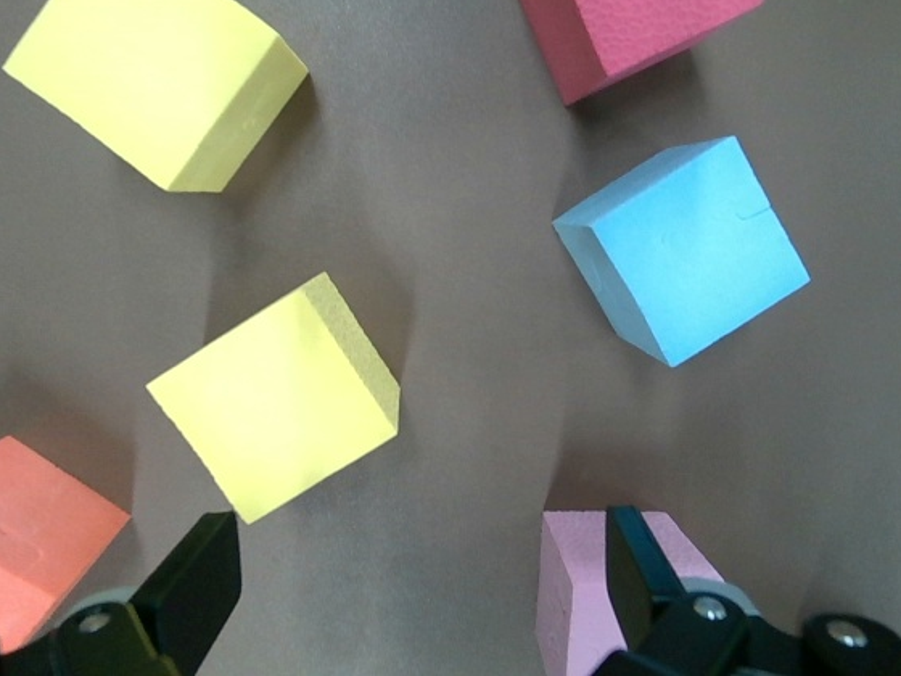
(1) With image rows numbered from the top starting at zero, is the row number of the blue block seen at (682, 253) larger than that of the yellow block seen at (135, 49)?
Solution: yes
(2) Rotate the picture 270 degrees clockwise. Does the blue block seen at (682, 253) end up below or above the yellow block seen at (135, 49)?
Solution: above
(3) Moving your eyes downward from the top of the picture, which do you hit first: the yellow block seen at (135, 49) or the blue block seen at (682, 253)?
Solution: the yellow block
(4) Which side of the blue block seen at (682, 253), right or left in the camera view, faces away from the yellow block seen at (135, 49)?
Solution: right
